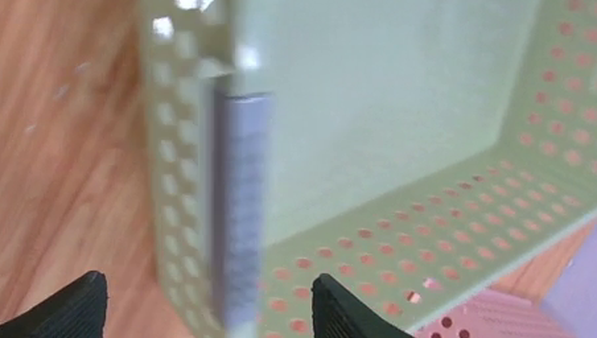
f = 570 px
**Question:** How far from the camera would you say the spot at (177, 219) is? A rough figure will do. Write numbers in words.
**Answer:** Eight inches.

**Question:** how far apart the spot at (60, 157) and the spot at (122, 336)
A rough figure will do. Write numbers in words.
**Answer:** Four inches.

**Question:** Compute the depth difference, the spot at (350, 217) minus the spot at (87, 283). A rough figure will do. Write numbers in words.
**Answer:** Eight inches.

